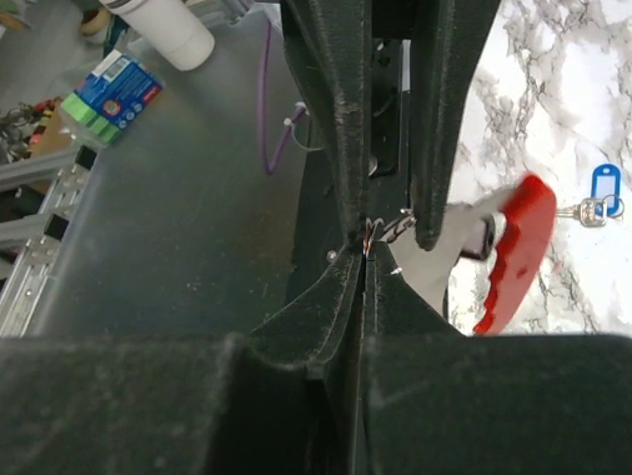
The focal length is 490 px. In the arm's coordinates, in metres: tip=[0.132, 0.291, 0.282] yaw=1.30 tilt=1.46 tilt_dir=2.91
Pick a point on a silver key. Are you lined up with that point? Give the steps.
Silver key: at (585, 211)
Spot straight below the gripper: (510, 400)
Gap right in the picture ≈ 0.083 m
Gap up in the picture ≈ 0.140 m
Picture right, in the arm's axes = (cos(yaw), sin(yaw)) = (cos(1.30), sin(1.30)) = (0.267, 0.964)
Picture up, in the arm's axes = (-sin(yaw), cos(yaw)) = (-0.964, 0.267)
Move = gap right × picture right + gap up × picture up = 0.083 × (0.267, 0.964) + 0.140 × (-0.964, 0.267) = (-0.113, 0.117) m
Goal = tip + move = (0.132, 0.291) + (-0.113, 0.117) = (0.019, 0.408) m
Length of the move = √((-0.113)² + 0.117²) = 0.163 m
Lined up (within 0.02 m)? 0.163 ≥ 0.02, so no
